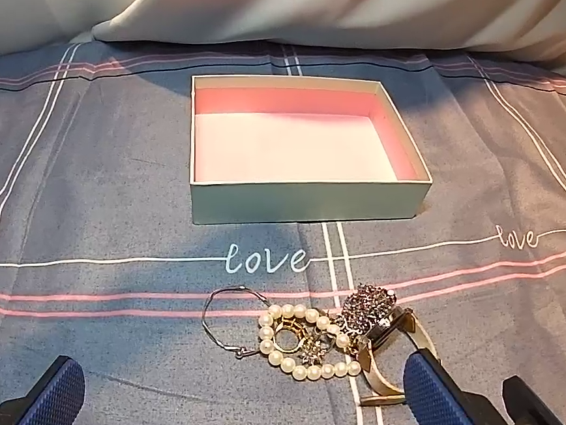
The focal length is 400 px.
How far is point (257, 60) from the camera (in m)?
0.476
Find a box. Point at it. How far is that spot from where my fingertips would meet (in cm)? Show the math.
Where the fingertips would meet: at (243, 345), depth ≈ 13.1 cm
Box: at (278, 147), depth ≈ 38.5 cm
Ahead = object depth − fingertip depth = 38.5 − 13.1 = 25.4 cm
Right of the fingertips ≈ 3.4 cm
Down from the fingertips ≈ -12.6 cm
Distance = √(ahead² + right² + down²) = √(25.4² + 3.4² + (-12.6)²) = 28.6 cm
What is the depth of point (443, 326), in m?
0.272
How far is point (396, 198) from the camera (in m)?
0.317
